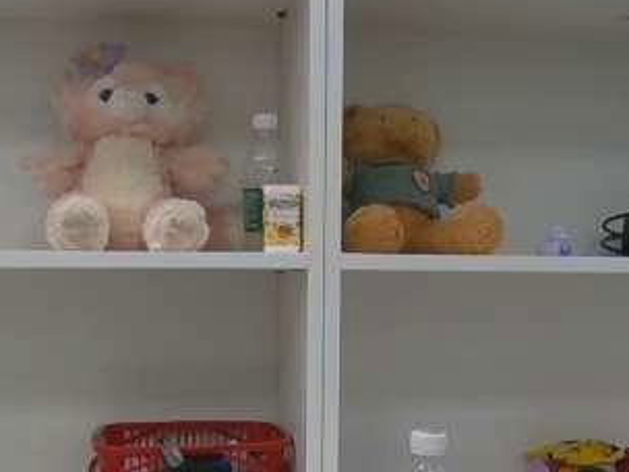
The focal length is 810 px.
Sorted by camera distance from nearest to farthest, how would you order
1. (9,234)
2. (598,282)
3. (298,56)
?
(298,56) → (9,234) → (598,282)

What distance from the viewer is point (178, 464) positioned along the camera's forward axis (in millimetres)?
901

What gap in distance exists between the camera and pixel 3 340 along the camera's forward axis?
1077 millimetres

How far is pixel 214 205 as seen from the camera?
1.10 m

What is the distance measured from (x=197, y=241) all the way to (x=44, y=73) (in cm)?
36.9

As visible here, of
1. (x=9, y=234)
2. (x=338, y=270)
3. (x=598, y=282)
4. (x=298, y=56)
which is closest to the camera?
(x=338, y=270)

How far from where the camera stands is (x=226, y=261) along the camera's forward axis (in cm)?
89.5

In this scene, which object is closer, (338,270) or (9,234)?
(338,270)

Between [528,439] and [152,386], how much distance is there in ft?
1.86

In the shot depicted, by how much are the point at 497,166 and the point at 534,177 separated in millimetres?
59

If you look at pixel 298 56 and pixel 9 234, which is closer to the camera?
pixel 298 56

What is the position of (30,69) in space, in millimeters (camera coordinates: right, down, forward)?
(-385, -224, 1107)

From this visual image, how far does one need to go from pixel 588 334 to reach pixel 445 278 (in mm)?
239

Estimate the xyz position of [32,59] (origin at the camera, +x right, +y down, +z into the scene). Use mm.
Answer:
(-382, -237, 1109)

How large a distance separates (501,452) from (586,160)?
45.1 centimetres

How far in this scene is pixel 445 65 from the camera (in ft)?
4.00

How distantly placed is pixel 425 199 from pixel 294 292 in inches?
8.37

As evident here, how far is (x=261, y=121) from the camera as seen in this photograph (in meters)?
1.05

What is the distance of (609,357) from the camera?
1243 mm

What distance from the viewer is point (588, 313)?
1240 mm

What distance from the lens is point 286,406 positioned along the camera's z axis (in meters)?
1.06

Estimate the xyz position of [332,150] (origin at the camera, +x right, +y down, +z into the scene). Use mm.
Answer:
(18, -94, 939)

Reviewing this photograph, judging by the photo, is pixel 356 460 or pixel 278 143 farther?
pixel 356 460
